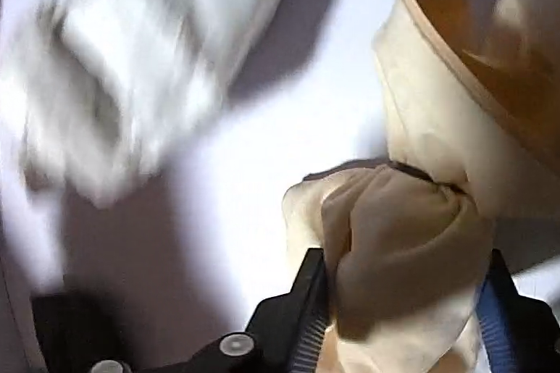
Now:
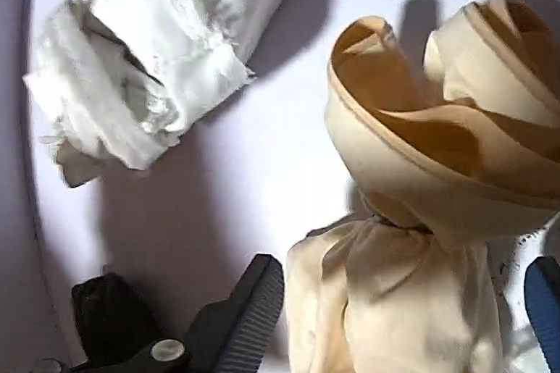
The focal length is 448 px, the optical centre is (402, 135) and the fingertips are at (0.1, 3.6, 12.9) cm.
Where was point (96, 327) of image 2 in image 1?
[66, 337]
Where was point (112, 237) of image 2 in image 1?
[76, 253]
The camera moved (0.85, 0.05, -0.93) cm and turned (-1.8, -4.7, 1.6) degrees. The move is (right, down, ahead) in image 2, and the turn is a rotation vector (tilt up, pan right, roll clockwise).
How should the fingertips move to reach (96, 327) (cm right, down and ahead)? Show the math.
In image 1: (66, 337)
Lens distortion: too large to triangulate
Estimated depth ≈ 19.5 cm
Right of the camera ≈ -17.5 cm
Down from the camera ≈ 11.0 cm
From the fingertips = (right, down, depth) − fingertips = (-17.5, 11.0, 19.5) − (0.1, 3.6, 12.9) = (-17.6, 7.4, 6.6) cm
Between the fingers? no
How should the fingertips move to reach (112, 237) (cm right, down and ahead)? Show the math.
In image 1: (76, 253)
Lens distortion: too large to triangulate
Estimated depth ≈ 23.2 cm
Right of the camera ≈ -18.1 cm
Down from the camera ≈ 6.4 cm
From the fingertips = (right, down, depth) − fingertips = (-18.1, 6.4, 23.2) − (0.1, 3.6, 12.9) = (-18.2, 2.8, 10.3) cm
Between the fingers? no
